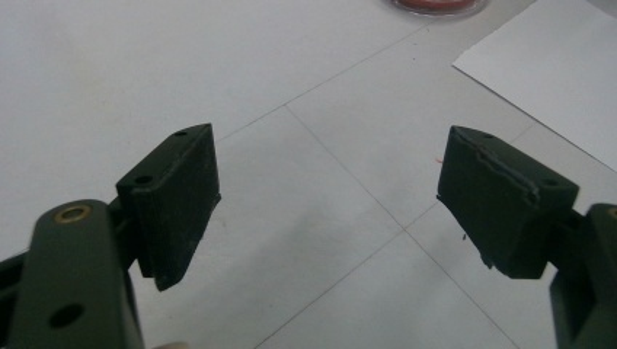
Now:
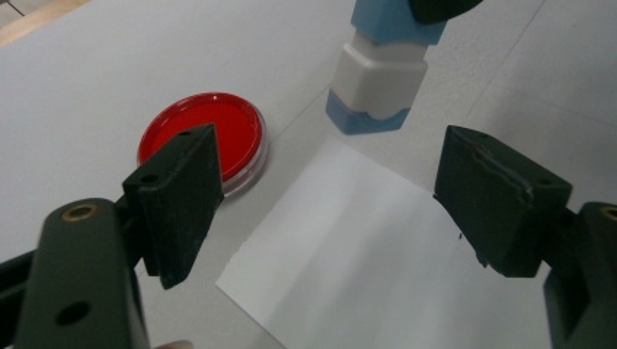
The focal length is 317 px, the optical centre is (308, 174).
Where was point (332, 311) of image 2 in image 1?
[560, 99]
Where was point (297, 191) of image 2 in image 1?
[519, 22]
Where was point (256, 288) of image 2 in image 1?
[489, 74]
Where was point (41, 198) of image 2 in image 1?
out of view
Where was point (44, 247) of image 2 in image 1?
on the gripper
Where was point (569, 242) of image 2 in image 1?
on the gripper
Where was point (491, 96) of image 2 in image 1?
out of view
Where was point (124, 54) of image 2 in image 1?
out of view
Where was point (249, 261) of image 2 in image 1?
[479, 57]
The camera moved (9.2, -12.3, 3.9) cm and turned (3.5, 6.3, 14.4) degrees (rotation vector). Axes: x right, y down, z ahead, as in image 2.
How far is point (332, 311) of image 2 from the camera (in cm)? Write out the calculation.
Same point in image 1: (560, 99)
Lens distortion: small
With the camera's turn undone = (560, 99) rotated by (-3.5, -6.3, -14.4) degrees = (483, 73)
Parallax in y = 73 − 311 = -238 px
Pixels from centre = 73 − 174 = -101 px
Depth = (focal length × move down − pixels from centre × move ahead) / parallax = (317 × (-12.3) − (-101) × 3.9) / (-238) = (-3899.1 − (-393.9)) / (-238) = -3505.2 / (-238) = 14.7 cm
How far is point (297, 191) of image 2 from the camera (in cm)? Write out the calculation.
Same point in image 1: (519, 22)
Lens distortion: small
With the camera's turn undone = (519, 22) rotated by (-3.5, -6.3, -14.4) degrees = (430, 14)
Parallax in y = 14 − 191 = -177 px
Pixels from centre = 14 − 174 = -160 px
Depth = (focal length × move down − pixels from centre × move ahead) / parallax = (317 × (-12.3) − (-160) × 3.9) / (-177) = (-3899.1 − (-624)) / (-177) = -3275.1 / (-177) = 18.5 cm
